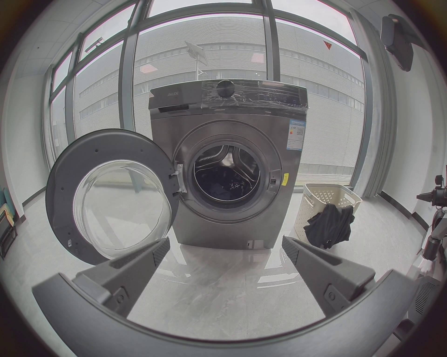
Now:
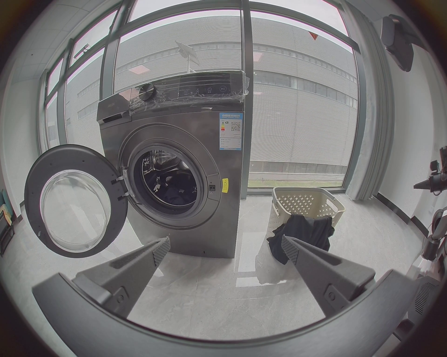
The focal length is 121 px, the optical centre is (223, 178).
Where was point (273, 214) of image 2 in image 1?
[306, 206]
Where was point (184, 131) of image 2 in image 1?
[258, 130]
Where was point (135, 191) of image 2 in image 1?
[187, 187]
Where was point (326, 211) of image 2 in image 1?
[344, 204]
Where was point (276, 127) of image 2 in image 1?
hidden
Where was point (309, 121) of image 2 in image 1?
[324, 125]
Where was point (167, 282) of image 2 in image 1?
[215, 278]
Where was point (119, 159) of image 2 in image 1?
[176, 153]
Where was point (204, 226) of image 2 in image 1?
[257, 218]
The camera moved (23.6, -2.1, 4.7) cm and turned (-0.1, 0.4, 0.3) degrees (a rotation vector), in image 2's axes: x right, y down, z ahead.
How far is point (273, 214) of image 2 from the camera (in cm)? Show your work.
Match in image 1: (306, 206)
Lens distortion: too large to triangulate
Depth ≈ 59.2 cm
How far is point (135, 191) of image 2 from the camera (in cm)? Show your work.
Match in image 1: (187, 187)
Lens distortion: too large to triangulate
Depth ≈ 45.7 cm
